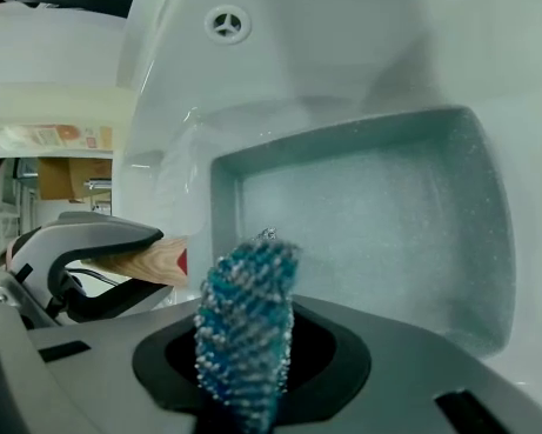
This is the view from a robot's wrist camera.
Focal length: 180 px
[request] Which of pixel (179, 178) and pixel (377, 291) is the camera farther from?
1. pixel (179, 178)
2. pixel (377, 291)
[reply] 1
[request] Is pixel (363, 294) at less than 200 mm from the camera?
1. No
2. Yes
[reply] 2
[request] When you look at this picture and think about how far things are from the camera, which would you say is nearer, pixel (146, 260) or pixel (225, 129)?
1. pixel (225, 129)
2. pixel (146, 260)
[reply] 2
[request] Report the depth value at pixel (369, 146).
1. 172 mm
2. 118 mm
[reply] 2
[request] the depth at pixel (243, 162)?
1. 320 mm
2. 208 mm
3. 136 mm
[reply] 3
